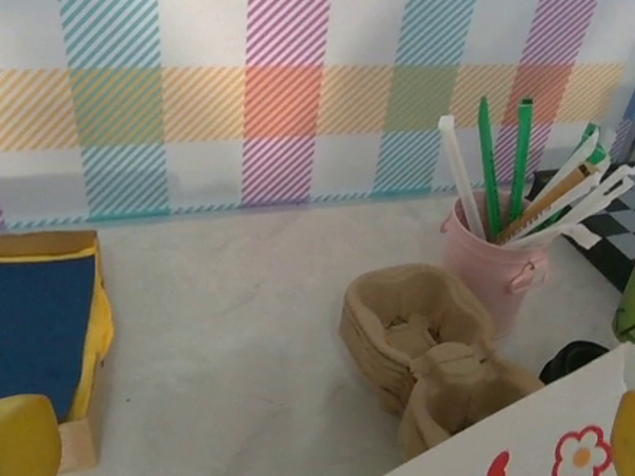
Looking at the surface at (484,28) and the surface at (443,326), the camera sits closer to the surface at (443,326).
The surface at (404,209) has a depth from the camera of 71.4 centimetres.
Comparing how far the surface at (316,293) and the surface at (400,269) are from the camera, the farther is the surface at (316,293).
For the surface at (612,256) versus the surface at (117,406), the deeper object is the surface at (612,256).
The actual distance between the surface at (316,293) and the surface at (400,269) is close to 12.1 centimetres.
